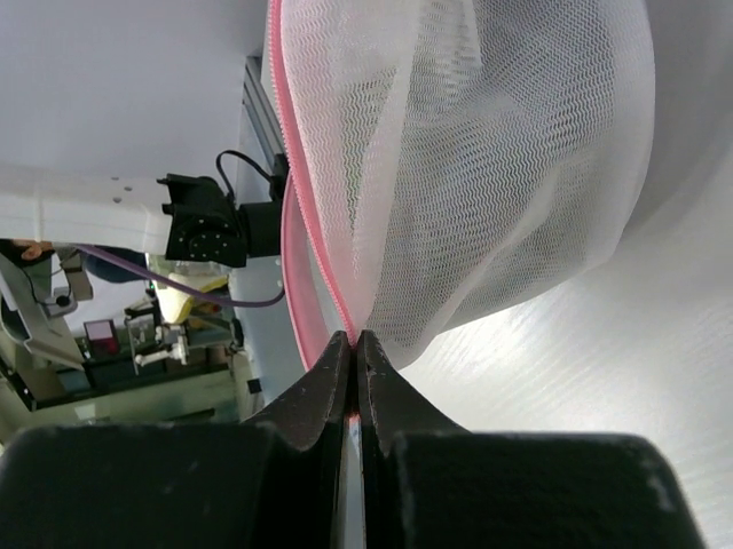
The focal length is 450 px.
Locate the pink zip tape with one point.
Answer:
[301,246]

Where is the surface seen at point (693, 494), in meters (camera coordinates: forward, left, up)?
(0.161, -0.119, -0.079)

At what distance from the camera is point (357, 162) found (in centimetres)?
12.2

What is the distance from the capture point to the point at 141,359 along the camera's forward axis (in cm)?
340.3

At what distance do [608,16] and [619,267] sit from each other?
8.9 cm

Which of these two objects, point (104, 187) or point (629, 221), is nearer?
point (629, 221)

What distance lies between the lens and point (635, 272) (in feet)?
0.554

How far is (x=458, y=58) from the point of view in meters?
0.128

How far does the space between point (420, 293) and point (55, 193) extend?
37.8 cm

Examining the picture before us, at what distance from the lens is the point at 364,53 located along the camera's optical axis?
11.5 cm

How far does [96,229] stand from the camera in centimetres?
40.6

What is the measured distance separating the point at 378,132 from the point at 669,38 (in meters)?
0.108

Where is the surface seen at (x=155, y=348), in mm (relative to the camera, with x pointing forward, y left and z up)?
(3442, 1629, -540)

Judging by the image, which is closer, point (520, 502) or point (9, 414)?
point (520, 502)

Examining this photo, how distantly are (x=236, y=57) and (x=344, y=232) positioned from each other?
0.644 m

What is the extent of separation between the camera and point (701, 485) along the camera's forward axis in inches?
6.22

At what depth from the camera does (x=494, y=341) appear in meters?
0.249
